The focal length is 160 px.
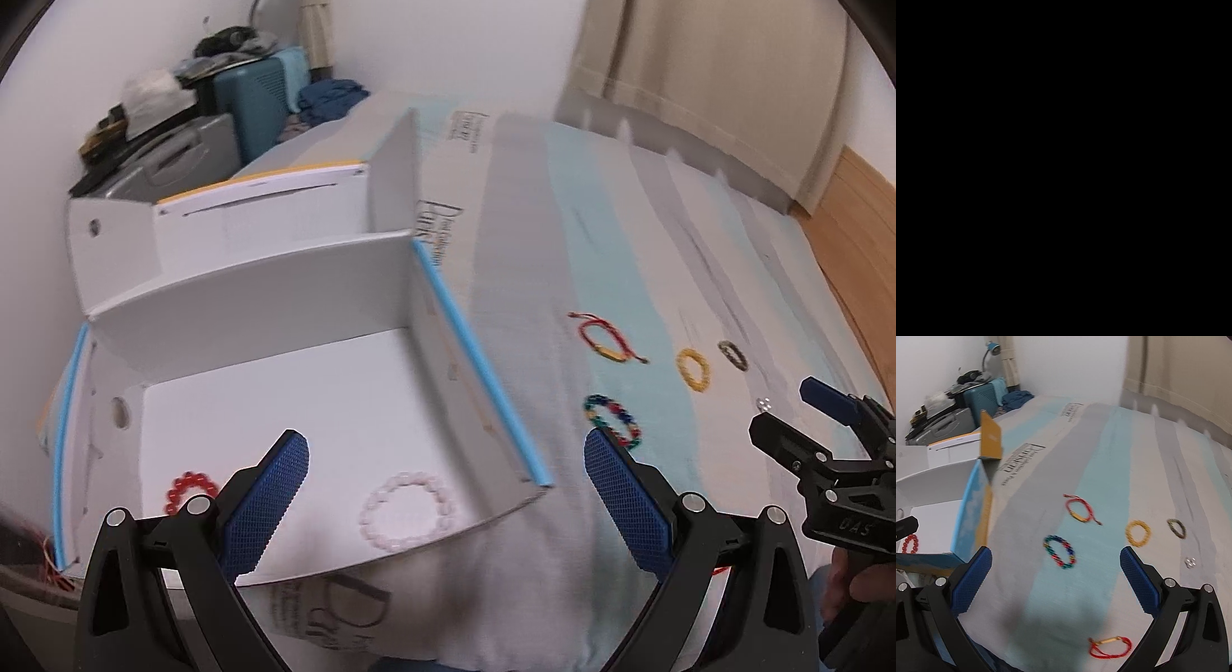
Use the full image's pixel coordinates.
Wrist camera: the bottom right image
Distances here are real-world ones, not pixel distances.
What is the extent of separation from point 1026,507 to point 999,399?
1039 millimetres

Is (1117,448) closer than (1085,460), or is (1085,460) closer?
(1085,460)

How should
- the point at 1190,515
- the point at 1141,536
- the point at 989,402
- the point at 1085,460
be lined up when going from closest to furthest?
the point at 1141,536, the point at 1190,515, the point at 1085,460, the point at 989,402

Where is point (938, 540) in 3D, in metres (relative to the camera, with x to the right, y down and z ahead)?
(-0.310, 0.091, 0.297)

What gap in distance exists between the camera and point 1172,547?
0.974 ft

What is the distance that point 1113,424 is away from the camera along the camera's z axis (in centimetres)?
74.8

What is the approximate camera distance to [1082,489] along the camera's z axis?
421 mm

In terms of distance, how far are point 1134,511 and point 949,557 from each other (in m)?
0.400

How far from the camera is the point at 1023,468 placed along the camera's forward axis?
1.581 feet

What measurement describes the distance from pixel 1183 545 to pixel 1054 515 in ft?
1.068

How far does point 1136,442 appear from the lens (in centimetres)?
63.6

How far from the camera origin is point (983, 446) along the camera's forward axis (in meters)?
0.327

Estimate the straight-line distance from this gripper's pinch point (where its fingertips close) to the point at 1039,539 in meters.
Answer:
0.198

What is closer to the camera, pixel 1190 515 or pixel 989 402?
pixel 1190 515

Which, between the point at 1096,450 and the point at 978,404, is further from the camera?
the point at 978,404

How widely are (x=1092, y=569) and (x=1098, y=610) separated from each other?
82 millimetres

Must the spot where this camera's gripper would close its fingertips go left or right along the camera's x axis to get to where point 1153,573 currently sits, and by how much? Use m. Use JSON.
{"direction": "right", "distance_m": 0.057}

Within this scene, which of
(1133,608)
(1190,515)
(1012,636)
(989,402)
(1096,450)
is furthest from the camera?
(989,402)

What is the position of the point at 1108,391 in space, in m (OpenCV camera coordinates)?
(0.324, -0.798, 0.894)

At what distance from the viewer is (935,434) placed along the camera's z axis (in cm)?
59.3

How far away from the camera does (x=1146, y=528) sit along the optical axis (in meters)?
0.334

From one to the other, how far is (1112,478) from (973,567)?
44.8 centimetres

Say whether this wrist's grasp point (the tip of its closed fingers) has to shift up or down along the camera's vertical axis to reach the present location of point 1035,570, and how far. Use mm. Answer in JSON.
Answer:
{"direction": "down", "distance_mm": 88}

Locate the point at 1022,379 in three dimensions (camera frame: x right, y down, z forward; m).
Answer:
(-0.334, -1.029, 0.979)

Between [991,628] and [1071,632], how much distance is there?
0.143 metres

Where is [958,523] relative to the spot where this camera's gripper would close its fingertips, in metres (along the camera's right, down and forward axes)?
(-0.155, -0.007, 0.072)

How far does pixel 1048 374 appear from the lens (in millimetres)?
910
